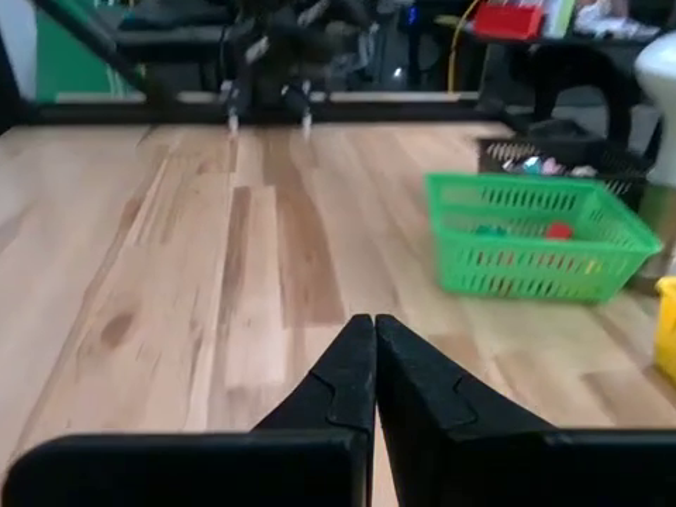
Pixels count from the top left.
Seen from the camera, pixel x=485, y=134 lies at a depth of 689mm.
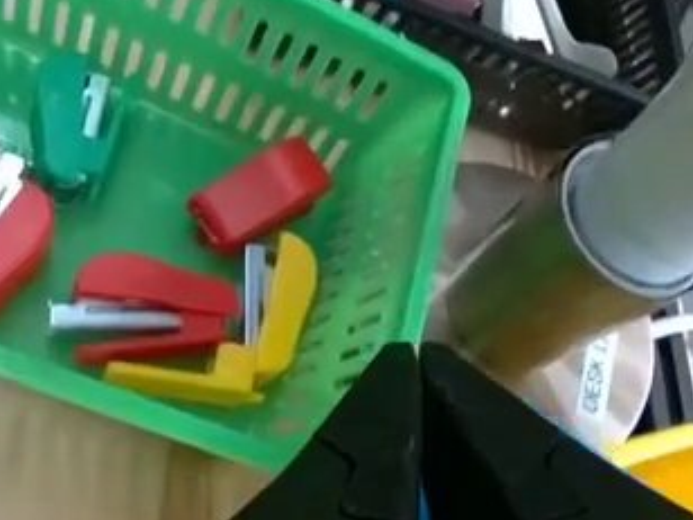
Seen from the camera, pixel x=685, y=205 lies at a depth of 132mm.
